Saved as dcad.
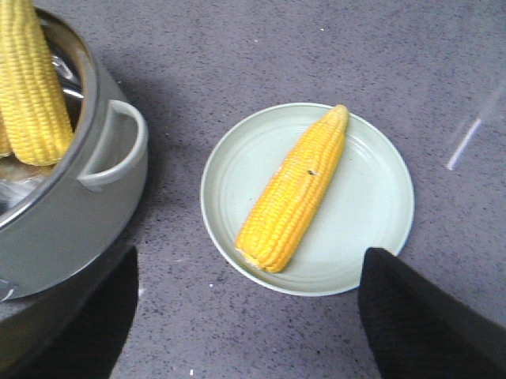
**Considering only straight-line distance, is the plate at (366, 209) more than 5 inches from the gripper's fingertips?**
yes

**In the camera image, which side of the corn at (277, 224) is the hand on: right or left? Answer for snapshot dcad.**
left

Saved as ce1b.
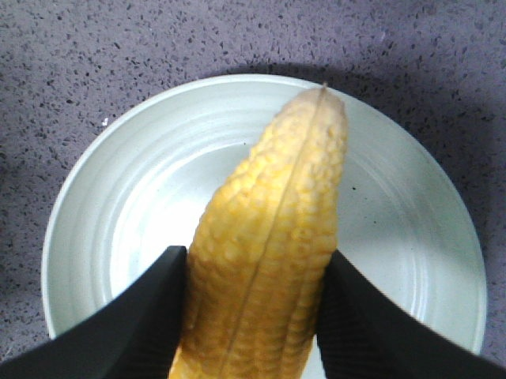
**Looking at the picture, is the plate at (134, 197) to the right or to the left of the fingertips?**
left

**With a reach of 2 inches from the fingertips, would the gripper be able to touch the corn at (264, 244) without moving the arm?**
yes

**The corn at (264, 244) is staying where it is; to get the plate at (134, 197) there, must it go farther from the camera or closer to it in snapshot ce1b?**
closer

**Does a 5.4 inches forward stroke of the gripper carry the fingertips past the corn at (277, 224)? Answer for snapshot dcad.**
no

